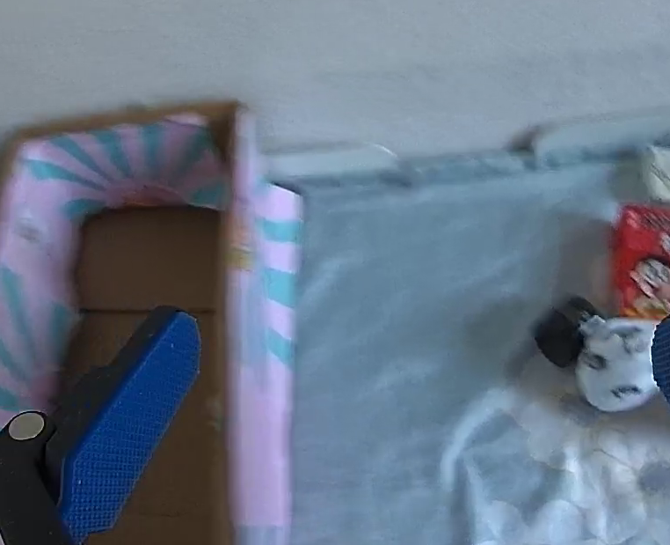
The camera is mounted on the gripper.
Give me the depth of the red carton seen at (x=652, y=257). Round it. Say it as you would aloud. thirty-one centimetres
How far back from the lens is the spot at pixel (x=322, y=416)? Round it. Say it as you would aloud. thirty-four centimetres
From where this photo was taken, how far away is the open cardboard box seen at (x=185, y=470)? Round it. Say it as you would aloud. thirty-five centimetres
